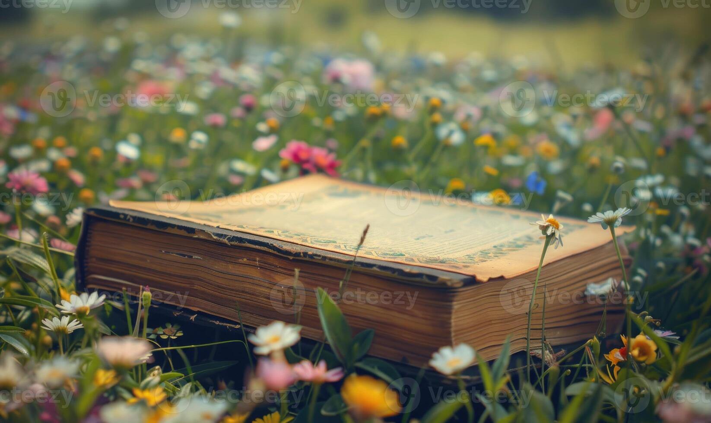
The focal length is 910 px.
The image puts the book page near (388,228) at a depth of 48 cm.
The green leaf near (335,327) has a depth from the camera of 40 cm.
Measured from the camera, the flower stem near (532,309) is 43 cm away.
From the viewpoint of this photo, the wildflower near (369,397) is 32 cm away.
The white daisy near (123,350) lies at roughly 34 cm from the camera.
The image puts the surface at (232,254) at a depth of 44 cm.
The surface at (377,323) lies at roughly 41 cm from the camera.
The range from the camera to the surface at (187,304) is 46 cm.
